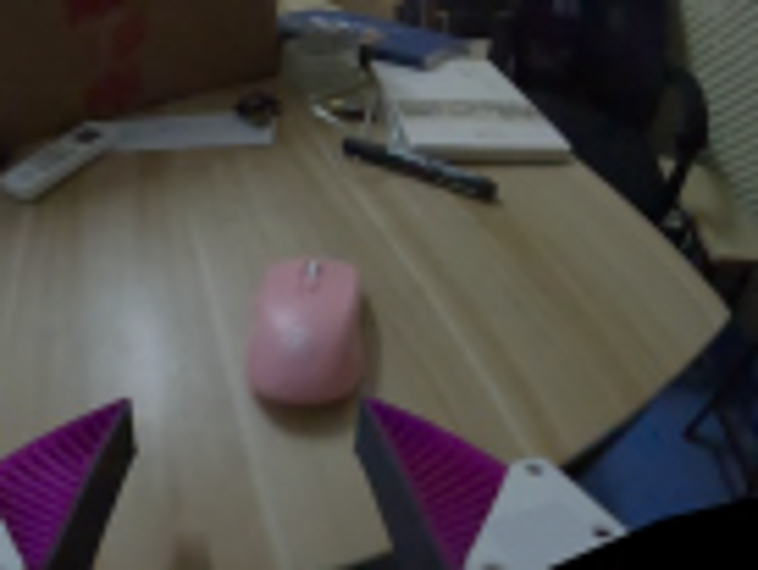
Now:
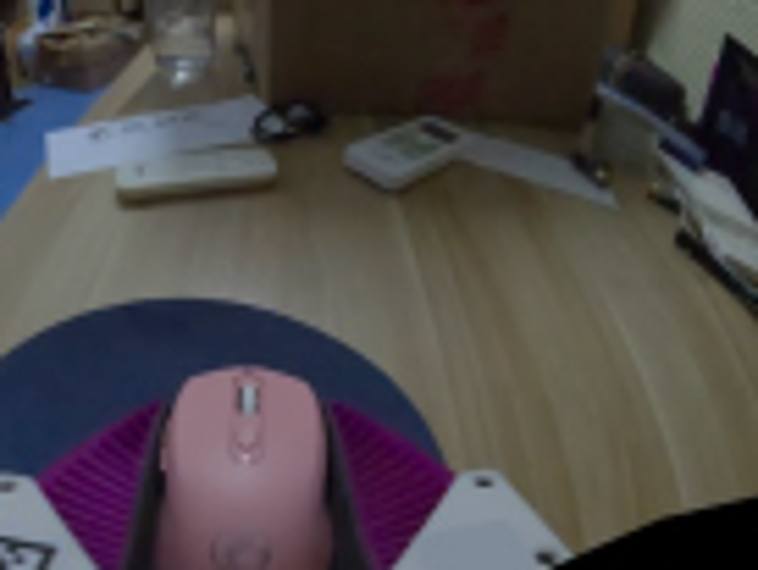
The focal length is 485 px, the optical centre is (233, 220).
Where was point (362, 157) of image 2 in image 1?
[8, 181]
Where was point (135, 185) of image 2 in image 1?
out of view
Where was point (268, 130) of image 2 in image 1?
out of view
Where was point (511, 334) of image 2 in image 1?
[75, 292]
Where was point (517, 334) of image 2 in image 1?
[79, 291]
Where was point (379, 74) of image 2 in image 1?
[44, 103]
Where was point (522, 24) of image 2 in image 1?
[159, 10]
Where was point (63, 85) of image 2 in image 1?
out of view
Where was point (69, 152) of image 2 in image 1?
out of view
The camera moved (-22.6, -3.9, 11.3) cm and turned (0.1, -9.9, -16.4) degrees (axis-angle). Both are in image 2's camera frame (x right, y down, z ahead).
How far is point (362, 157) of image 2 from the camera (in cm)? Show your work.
Same point in image 1: (8, 181)
Lens distortion: too large to triangulate
Depth by eye ~ 36.8 cm
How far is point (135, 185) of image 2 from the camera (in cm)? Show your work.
Same point in image 1: out of view, so can't triangulate
Depth by eye ~ 34.4 cm
